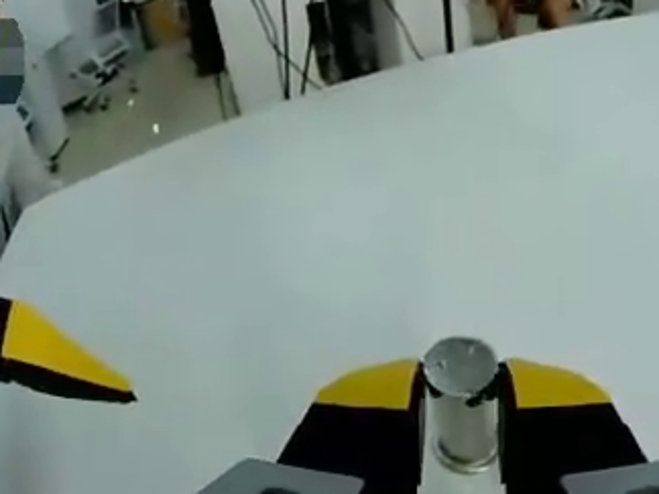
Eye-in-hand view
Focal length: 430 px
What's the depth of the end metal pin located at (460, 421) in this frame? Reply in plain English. The distance between the lens and the end metal pin located at (460, 421) is 0.117 m.
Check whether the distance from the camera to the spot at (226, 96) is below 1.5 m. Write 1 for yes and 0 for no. 0
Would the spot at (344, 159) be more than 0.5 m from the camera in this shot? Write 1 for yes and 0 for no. 0
